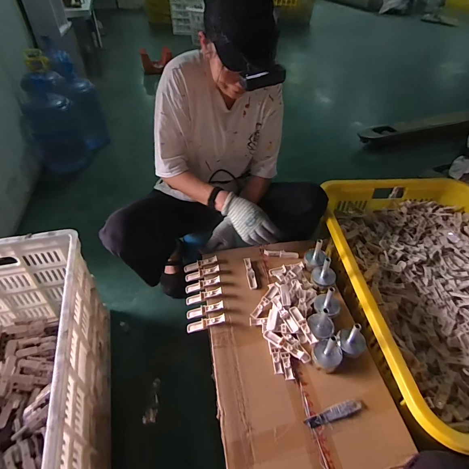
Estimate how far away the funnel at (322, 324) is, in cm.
69.7
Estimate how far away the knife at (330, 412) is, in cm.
62.1
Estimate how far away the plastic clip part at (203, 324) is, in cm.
75.6
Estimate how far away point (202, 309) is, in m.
0.78
